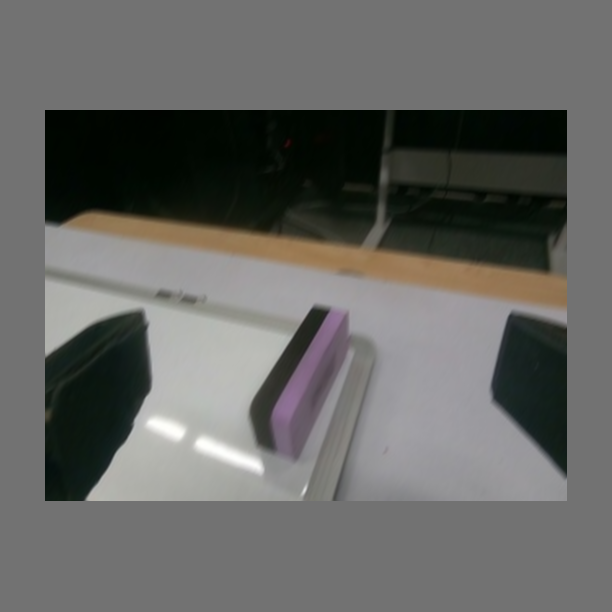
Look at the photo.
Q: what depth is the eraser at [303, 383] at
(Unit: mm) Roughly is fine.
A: around 224 millimeters
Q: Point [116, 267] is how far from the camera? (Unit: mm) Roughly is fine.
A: around 457 millimeters
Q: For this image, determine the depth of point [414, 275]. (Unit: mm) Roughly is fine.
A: around 448 millimeters
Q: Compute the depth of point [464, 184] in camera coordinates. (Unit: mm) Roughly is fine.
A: around 1582 millimeters
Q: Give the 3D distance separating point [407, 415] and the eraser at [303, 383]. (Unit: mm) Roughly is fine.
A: around 97 millimeters
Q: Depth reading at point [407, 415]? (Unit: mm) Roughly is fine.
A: around 271 millimeters
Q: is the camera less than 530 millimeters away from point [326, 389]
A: yep
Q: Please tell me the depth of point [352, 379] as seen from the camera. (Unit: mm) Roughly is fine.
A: around 286 millimeters
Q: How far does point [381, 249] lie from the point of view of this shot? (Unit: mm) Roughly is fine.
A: around 1774 millimeters
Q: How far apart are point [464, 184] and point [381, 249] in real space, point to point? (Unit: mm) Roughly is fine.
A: around 450 millimeters
